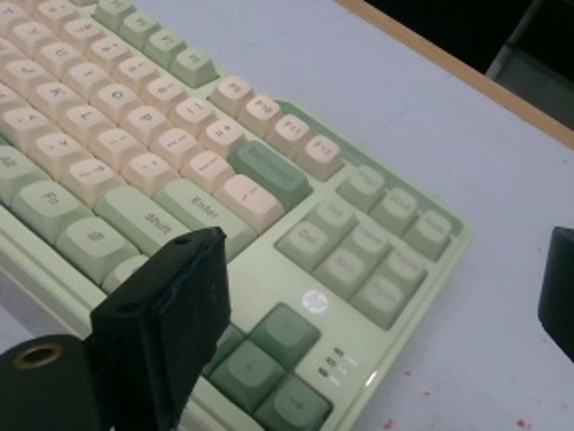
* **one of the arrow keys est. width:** 0.6 inches
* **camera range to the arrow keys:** 5.6 inches
